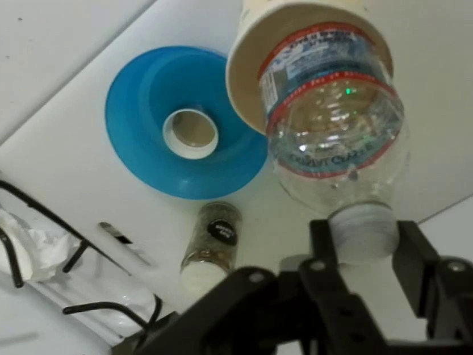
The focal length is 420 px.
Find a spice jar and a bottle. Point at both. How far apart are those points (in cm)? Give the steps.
Spice jar: at (207, 264), depth ~ 32.4 cm
Bottle: at (336, 132), depth ~ 16.2 cm
Difference across the image ~ 10.9 cm
Depth difference = 32.4 - 16.2 = 16.2 cm
Total distance = sqrt(difference across the image**2 + depth difference**2) = sqrt(10.9**2 + 16.2**2) = 19.5 cm
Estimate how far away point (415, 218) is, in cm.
40.4
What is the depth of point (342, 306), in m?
0.100
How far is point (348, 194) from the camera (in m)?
0.167
